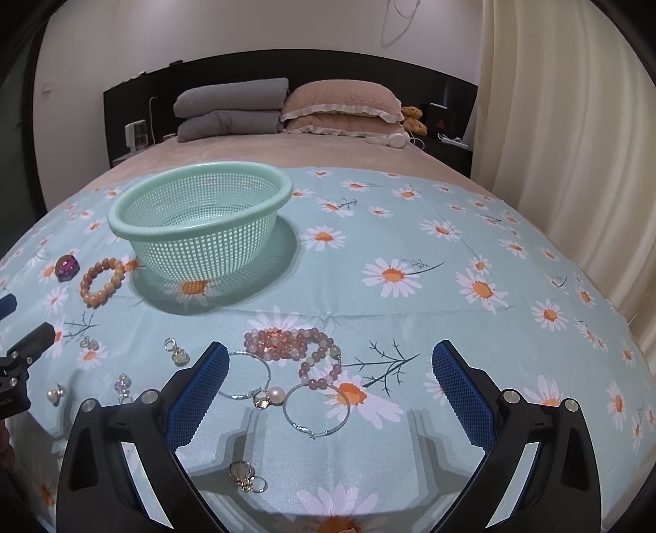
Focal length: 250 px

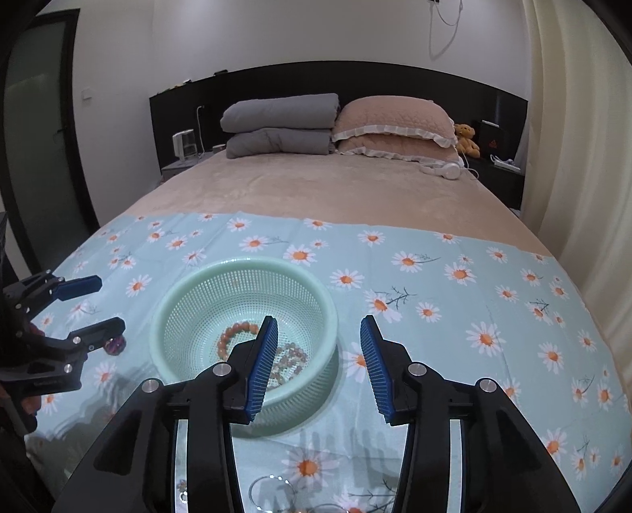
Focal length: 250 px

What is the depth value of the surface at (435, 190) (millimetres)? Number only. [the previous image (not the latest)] 533
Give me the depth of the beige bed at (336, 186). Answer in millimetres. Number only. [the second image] 781
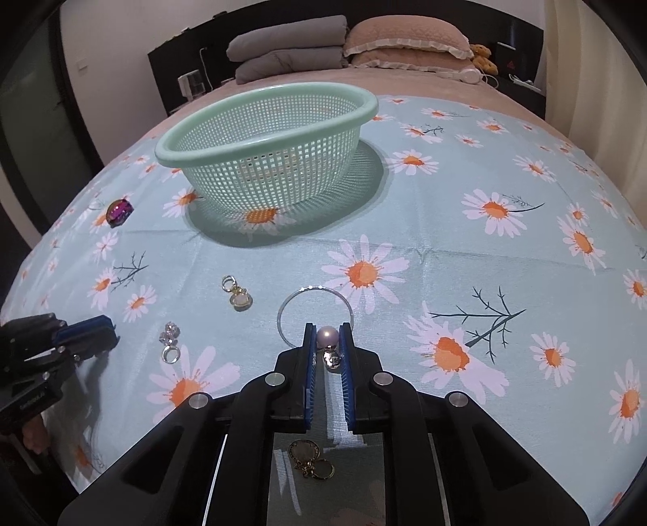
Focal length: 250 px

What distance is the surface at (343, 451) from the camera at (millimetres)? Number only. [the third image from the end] 123
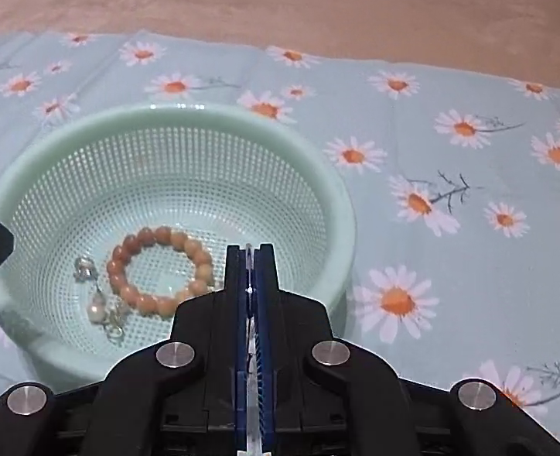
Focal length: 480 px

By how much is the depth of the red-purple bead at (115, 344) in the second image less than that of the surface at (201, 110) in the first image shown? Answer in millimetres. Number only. 764
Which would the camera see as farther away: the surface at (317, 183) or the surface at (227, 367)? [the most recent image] surface at (317, 183)
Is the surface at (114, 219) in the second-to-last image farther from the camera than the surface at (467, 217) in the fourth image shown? No.
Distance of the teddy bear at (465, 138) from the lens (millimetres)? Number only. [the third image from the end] 1257
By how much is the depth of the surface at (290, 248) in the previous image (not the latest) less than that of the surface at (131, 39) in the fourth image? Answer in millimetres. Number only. 386
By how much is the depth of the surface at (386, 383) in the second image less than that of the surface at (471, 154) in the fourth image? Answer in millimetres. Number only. 341
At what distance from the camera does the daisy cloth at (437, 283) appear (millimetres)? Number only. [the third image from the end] 389
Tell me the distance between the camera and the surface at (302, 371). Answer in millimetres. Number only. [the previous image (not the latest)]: 83
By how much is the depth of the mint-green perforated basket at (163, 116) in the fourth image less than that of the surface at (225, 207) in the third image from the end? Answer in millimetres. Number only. 353
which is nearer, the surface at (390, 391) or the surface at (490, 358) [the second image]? surface at (390, 391)
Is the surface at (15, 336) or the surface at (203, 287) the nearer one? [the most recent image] surface at (15, 336)
